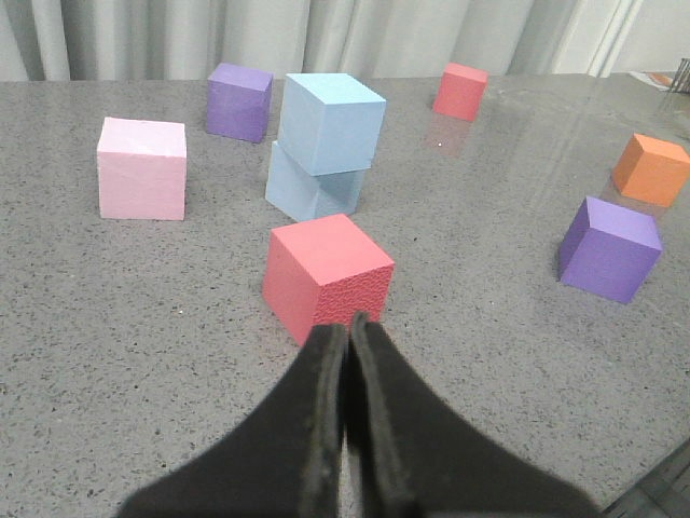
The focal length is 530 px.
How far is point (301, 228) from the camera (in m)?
0.356
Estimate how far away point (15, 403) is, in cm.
27.9
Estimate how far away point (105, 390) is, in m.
0.296
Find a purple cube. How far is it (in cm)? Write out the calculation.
Pixel: (609, 250)
Endpoints: (596, 293), (624, 209)
Span in pixels = √((624 - 596)² + (293 - 209)²) = 89 px
True span ≈ 7.9 cm
Depth = focal length · true span / span in pixels = 530 · 7.9 / 89 = 47.0 cm
